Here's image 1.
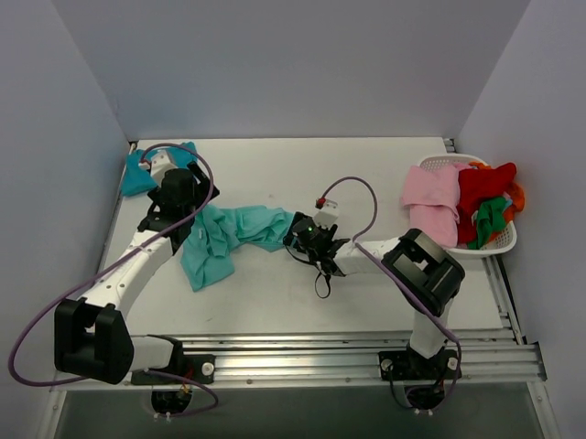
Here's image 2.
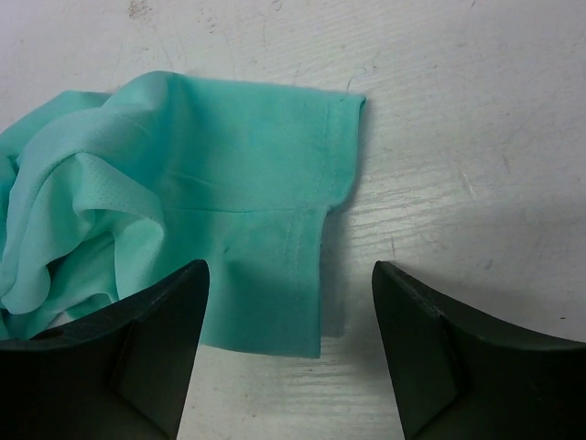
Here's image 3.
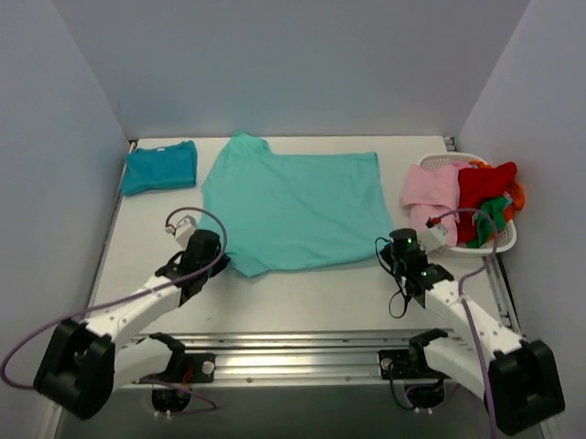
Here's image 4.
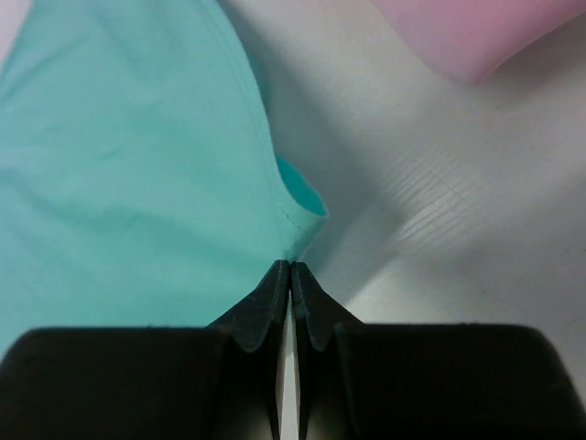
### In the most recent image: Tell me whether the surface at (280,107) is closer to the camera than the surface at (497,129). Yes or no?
no

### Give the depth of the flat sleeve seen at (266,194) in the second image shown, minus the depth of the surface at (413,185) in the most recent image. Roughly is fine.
-3 cm

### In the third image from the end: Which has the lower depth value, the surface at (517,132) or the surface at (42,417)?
the surface at (42,417)

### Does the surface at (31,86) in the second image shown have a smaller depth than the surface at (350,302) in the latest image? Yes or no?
no

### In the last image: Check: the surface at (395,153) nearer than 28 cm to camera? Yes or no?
yes

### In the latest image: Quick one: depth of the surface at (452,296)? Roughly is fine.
19 cm

